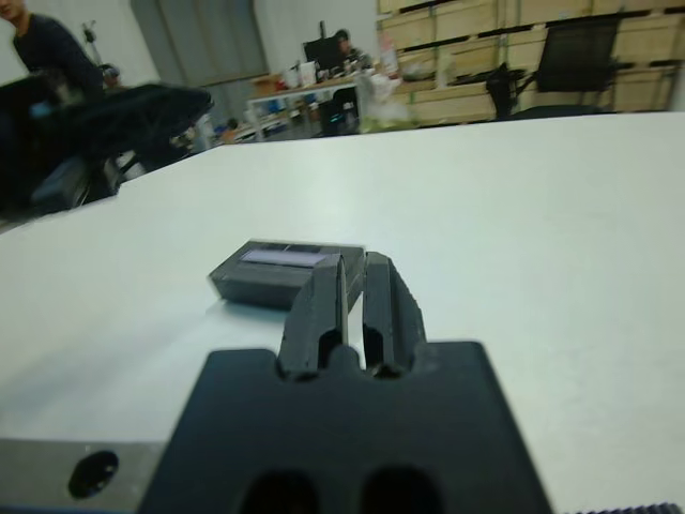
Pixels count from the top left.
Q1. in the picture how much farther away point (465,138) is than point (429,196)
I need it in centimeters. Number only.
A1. 18.1

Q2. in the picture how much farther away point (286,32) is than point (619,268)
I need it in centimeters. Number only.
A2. 388.6

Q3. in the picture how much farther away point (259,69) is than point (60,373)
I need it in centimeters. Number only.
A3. 428.4

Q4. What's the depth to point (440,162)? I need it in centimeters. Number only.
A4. 47.1

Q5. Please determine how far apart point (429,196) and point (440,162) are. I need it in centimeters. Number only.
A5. 12.9

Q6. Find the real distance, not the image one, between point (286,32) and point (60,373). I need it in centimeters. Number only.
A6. 507.9

